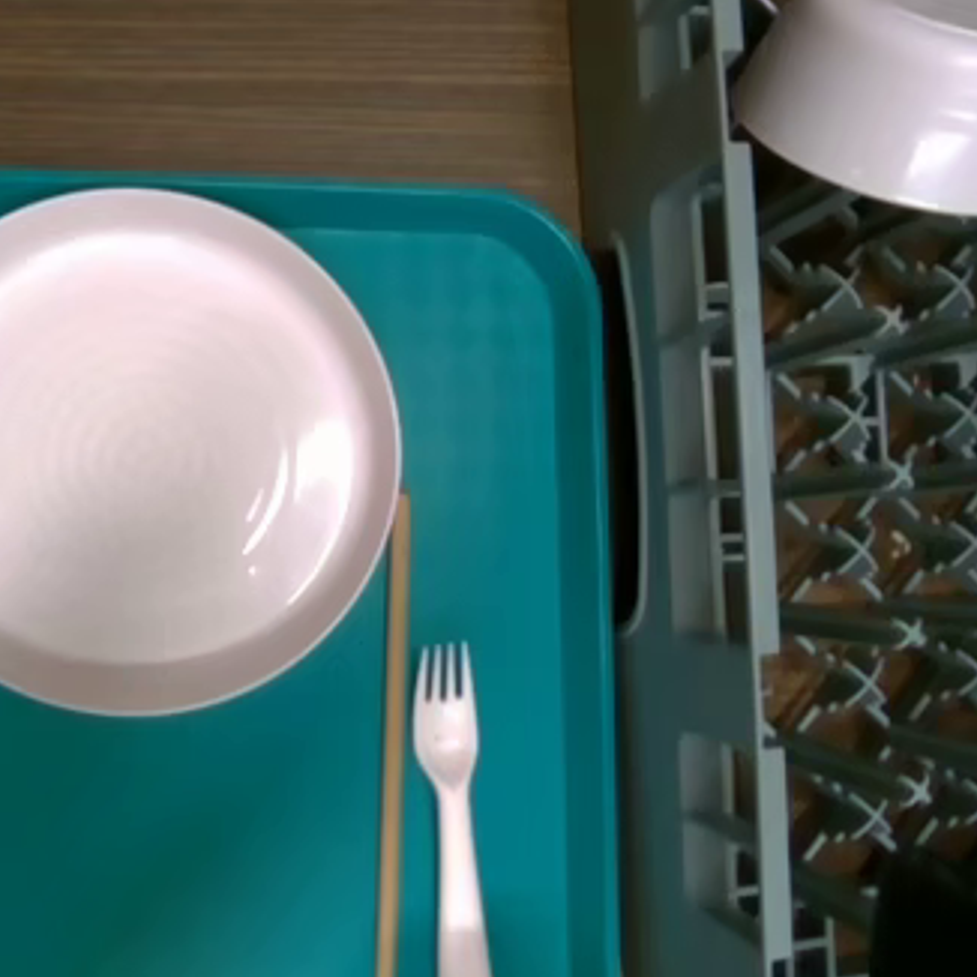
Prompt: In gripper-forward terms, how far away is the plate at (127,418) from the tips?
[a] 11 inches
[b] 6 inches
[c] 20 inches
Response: [a] 11 inches

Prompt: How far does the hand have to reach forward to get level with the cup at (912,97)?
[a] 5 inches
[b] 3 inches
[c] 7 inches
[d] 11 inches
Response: [d] 11 inches

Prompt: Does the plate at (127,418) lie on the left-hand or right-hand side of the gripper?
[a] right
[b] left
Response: [b] left

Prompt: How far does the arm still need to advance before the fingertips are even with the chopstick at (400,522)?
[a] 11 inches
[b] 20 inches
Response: [a] 11 inches

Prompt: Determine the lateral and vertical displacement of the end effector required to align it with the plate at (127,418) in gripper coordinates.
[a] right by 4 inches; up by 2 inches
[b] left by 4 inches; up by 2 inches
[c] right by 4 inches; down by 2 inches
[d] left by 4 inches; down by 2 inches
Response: [d] left by 4 inches; down by 2 inches

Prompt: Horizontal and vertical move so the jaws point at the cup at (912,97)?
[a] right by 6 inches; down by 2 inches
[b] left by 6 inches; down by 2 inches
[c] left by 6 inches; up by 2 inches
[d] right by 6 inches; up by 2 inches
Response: [d] right by 6 inches; up by 2 inches

